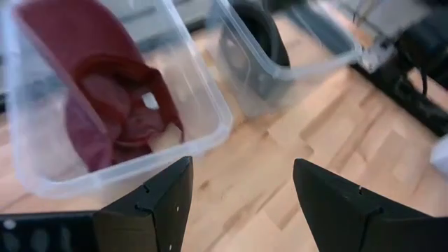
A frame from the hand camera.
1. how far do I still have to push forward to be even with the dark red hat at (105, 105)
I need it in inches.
About 8.5 inches
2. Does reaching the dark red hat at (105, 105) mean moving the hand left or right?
Left
